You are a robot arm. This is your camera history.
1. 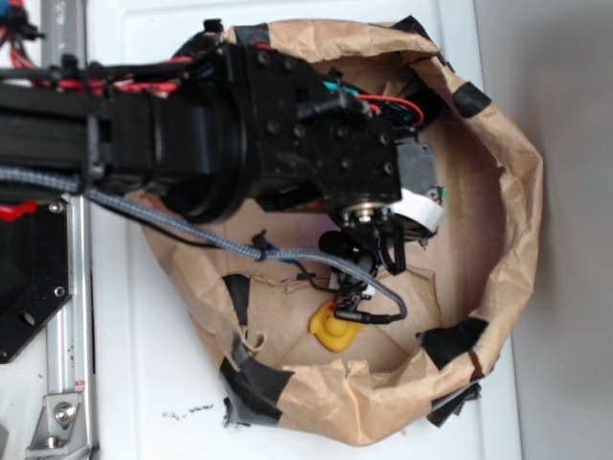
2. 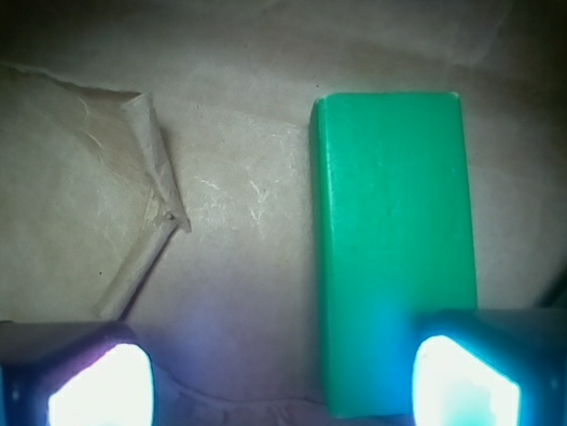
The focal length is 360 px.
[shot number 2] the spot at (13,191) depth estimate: 0.07 m
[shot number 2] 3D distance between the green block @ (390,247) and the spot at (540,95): 0.05 m
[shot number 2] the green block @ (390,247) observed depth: 0.06 m
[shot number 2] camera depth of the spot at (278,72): 0.08 m
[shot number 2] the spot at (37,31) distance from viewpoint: 0.08 m
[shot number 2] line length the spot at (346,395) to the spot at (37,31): 0.10 m
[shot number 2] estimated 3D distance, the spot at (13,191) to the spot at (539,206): 0.11 m
